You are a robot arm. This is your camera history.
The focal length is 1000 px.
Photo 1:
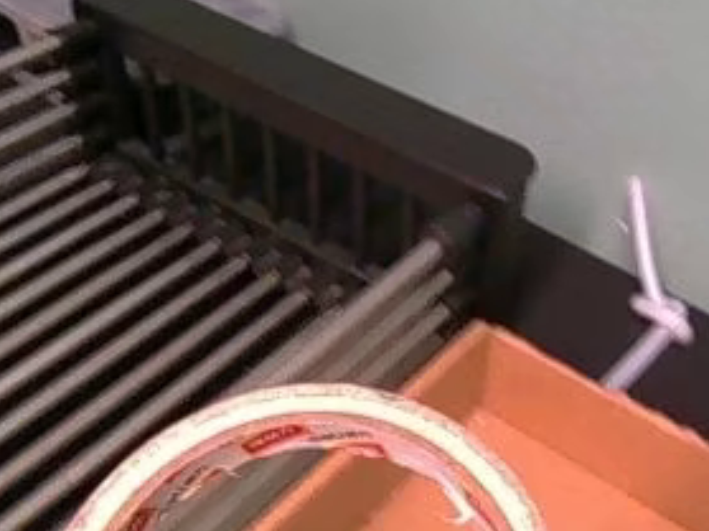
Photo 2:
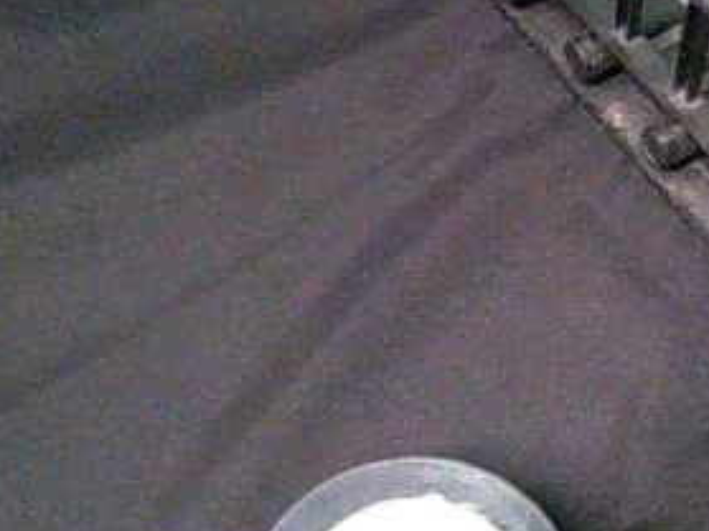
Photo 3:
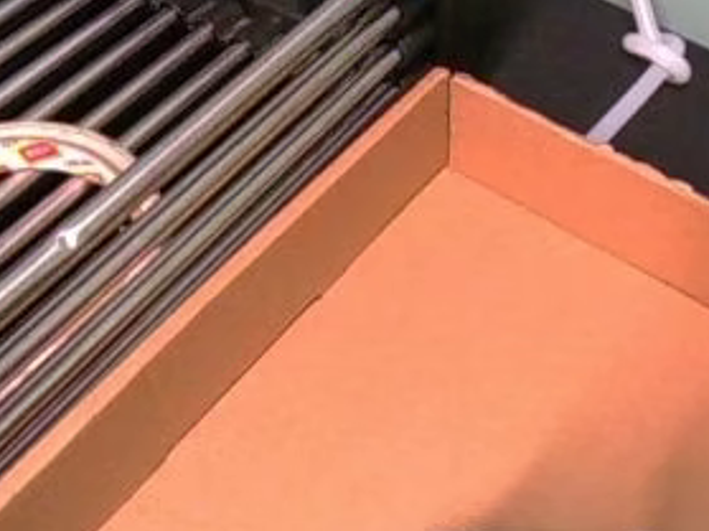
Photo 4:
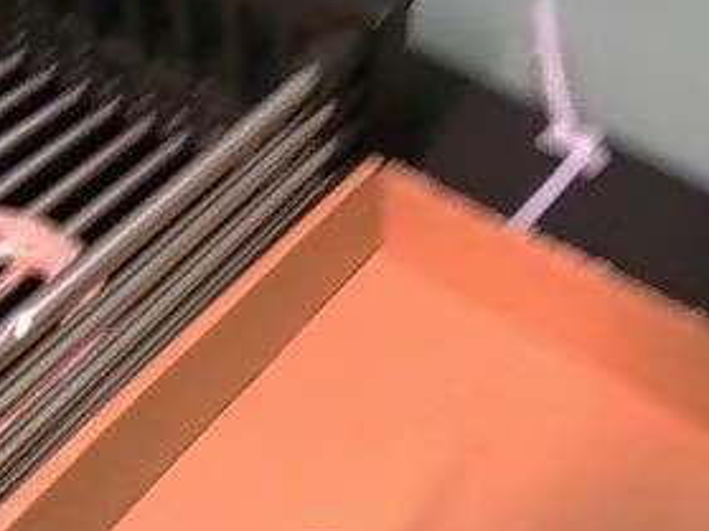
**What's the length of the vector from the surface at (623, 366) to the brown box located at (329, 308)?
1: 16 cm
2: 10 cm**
2

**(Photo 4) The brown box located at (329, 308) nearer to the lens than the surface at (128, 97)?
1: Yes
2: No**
1

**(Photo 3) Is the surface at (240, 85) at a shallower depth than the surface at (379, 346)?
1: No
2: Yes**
2

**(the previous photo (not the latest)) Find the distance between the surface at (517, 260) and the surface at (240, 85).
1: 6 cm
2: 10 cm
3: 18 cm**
2

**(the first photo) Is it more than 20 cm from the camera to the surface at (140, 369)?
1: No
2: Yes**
2

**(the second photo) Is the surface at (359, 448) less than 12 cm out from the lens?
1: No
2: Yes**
1

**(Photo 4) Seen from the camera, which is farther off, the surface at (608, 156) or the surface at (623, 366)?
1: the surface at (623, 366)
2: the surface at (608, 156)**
2

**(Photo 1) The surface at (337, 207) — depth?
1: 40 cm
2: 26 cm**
1

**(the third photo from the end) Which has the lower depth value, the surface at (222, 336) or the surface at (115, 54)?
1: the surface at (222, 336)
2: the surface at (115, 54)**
1

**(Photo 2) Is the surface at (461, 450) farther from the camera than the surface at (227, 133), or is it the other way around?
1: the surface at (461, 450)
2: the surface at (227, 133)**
2

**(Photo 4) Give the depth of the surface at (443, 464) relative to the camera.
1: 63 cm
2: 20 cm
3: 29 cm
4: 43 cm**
3

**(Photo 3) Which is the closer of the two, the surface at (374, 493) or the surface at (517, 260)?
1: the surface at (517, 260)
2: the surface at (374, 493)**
2

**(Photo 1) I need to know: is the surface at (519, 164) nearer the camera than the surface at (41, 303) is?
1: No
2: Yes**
2

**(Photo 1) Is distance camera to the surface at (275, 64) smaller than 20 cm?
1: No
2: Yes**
1

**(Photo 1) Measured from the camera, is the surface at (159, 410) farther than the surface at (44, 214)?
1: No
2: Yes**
1

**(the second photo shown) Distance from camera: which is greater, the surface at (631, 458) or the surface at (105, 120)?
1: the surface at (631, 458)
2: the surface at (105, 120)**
2

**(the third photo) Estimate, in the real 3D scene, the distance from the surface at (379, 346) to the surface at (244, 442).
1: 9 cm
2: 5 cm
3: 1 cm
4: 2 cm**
2

